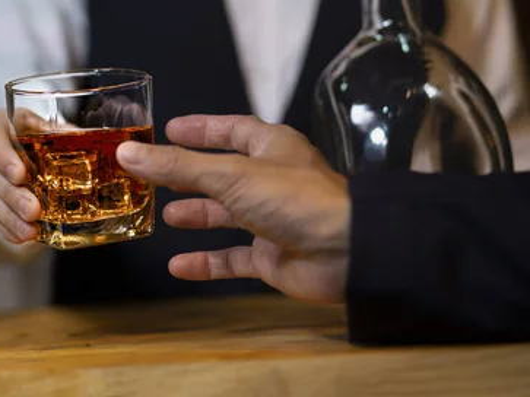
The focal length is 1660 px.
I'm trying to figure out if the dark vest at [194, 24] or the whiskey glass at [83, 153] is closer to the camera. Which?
The whiskey glass
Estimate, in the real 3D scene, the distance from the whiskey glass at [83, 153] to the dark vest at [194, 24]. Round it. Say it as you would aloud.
Twenty-four inches
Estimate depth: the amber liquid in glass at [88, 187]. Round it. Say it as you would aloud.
Thirty-nine inches
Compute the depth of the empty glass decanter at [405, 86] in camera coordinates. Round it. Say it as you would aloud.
Forty-two inches
